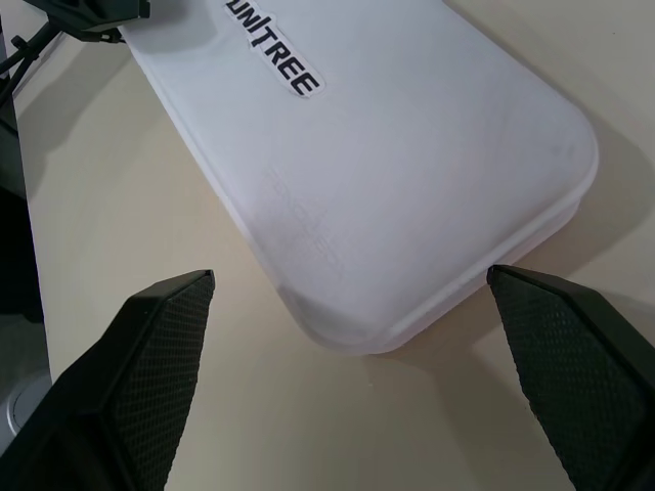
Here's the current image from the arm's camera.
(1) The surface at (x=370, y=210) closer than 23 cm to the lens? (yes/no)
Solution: Yes
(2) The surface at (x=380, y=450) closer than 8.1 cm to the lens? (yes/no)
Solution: No
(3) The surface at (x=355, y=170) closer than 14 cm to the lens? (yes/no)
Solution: Yes
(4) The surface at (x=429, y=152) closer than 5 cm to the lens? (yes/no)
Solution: No
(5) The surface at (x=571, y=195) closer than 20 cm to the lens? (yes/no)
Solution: Yes
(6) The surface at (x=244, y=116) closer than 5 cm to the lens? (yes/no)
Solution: No
